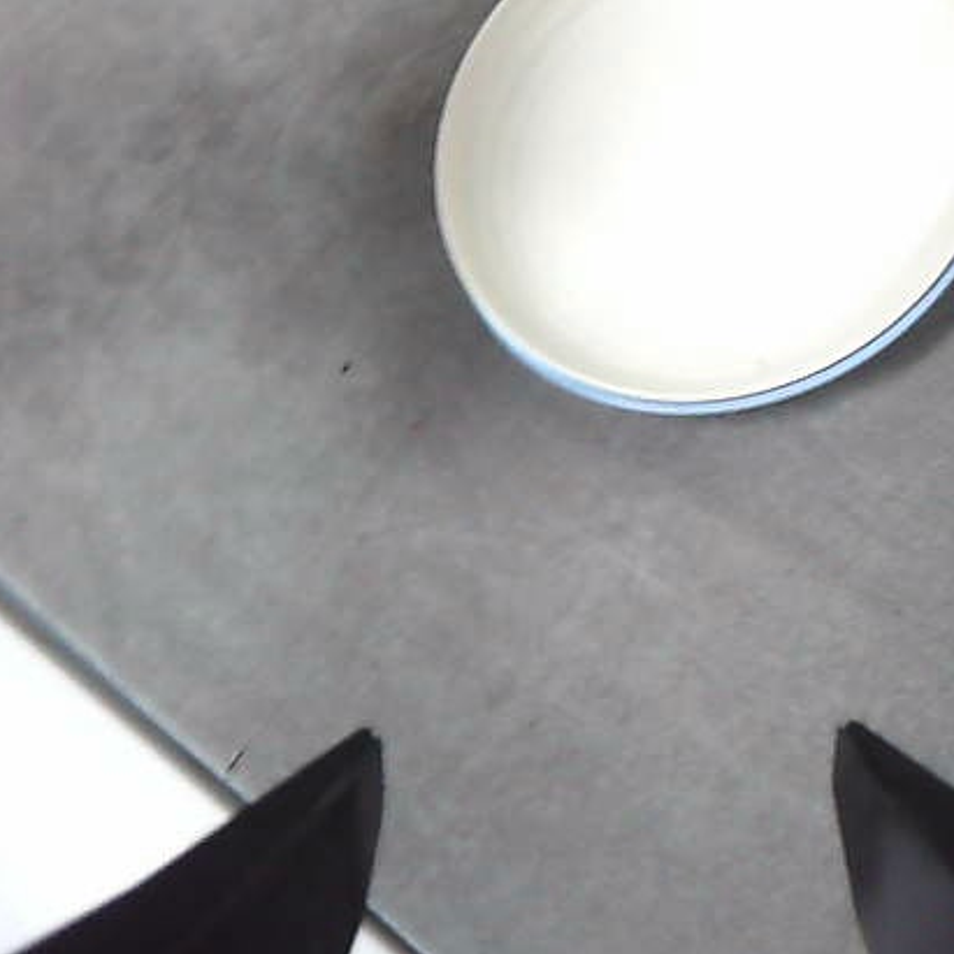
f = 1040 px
Q1. Left or right: where is the white plate near (716, 165) relative to the jaws?
A1. right

Q2. find the forward offset of the white plate near (716, 165) from the fingertips along the tool axis
(Unit: millimeters) Roughly is fine. Leave out the unit.
A2. 308

Q3. Would you say the end effector should go up or down, in its camera view, to point directly at the white plate near (716, 165)?
A3. up

